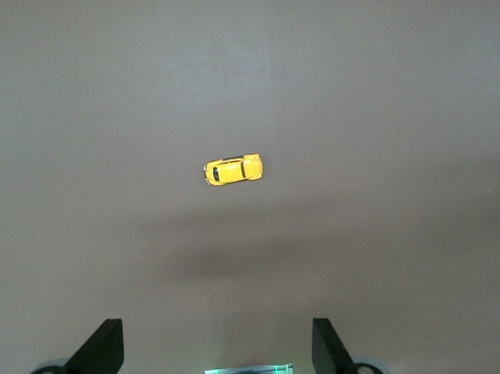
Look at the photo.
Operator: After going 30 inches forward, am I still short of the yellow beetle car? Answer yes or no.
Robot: No
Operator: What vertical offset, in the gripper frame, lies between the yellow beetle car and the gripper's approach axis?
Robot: Up by 3.3 inches
